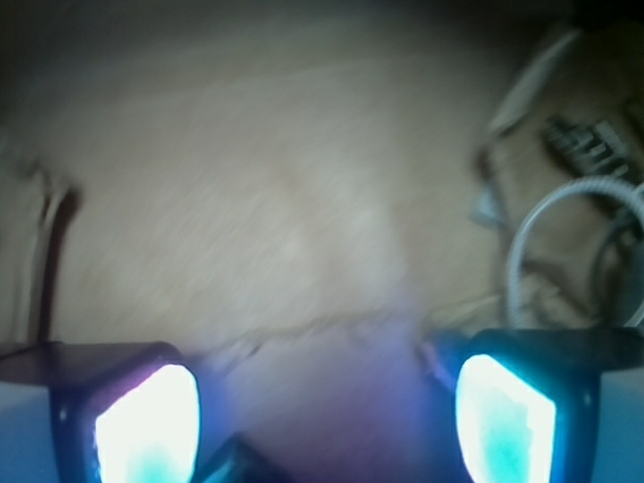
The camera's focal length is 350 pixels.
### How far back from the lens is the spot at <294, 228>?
0.077 metres.

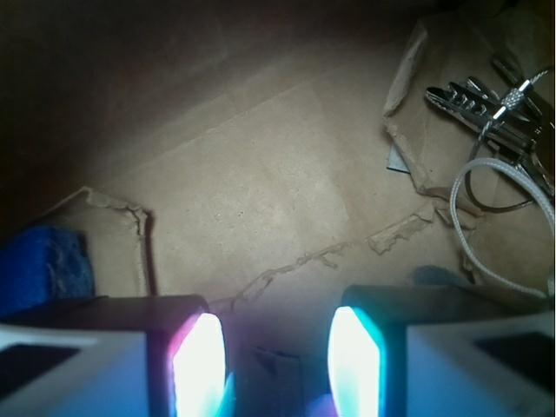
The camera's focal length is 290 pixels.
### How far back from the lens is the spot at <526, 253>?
0.091 metres.

